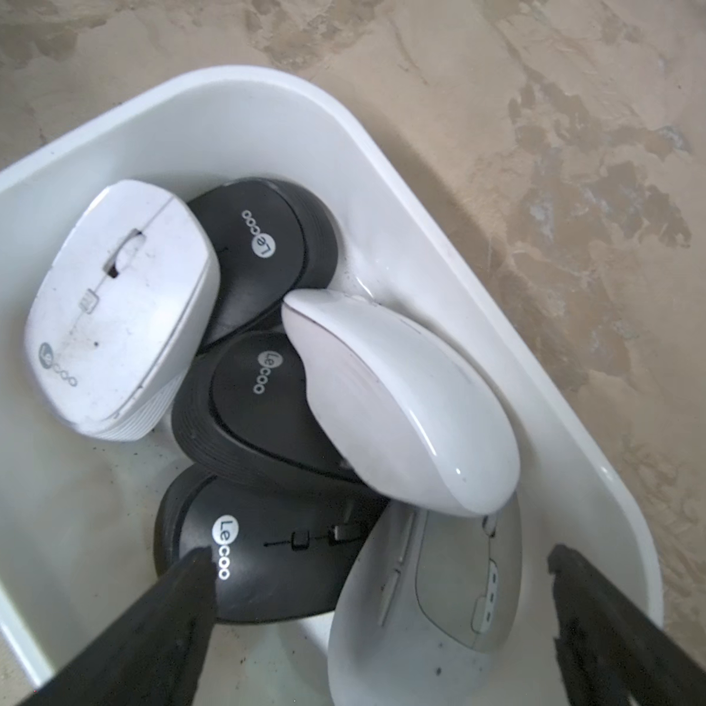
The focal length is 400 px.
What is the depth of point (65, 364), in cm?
14.4
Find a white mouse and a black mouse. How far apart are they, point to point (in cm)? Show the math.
White mouse: at (404, 405), depth ≈ 12.4 cm
Black mouse: at (286, 542), depth ≈ 15.3 cm
Difference in the image plane ≈ 6.9 cm
Depth difference = 15.3 - 12.4 = 2.9 cm
Total distance = √(difference in the image plane² + depth difference²) = √(6.9² + 2.9²) = 7.5 cm
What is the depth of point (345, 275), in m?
0.201
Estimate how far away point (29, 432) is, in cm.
14.6
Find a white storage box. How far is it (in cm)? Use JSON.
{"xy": [39, 498], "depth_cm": 13.7}
